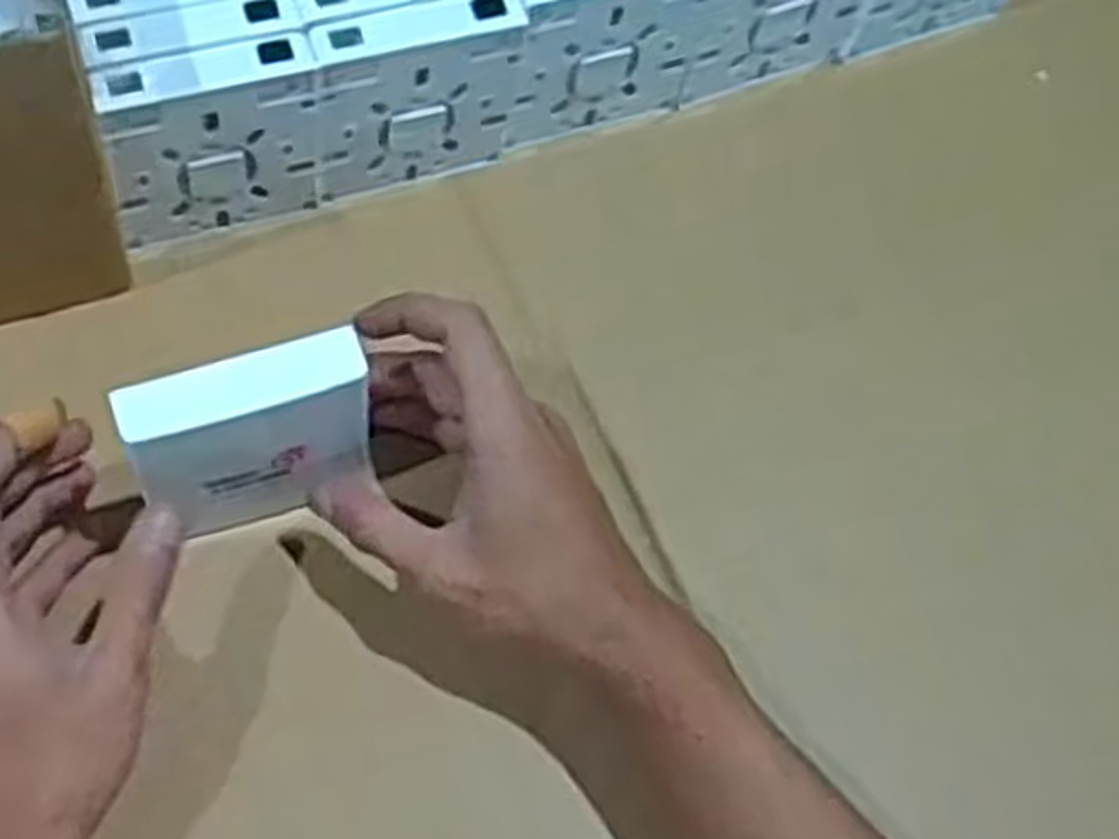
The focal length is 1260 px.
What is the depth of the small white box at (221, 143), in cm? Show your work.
Edge pixels: (105, 161), (353, 107)
Real size ≈ 10.3 cm
Size in the image = √((353 − 105)² + (161 − 107)²) = 254 px
Distance from the camera = focal length × real size / size in the image = 1260 × 10.3 / 254 = 51.1 cm
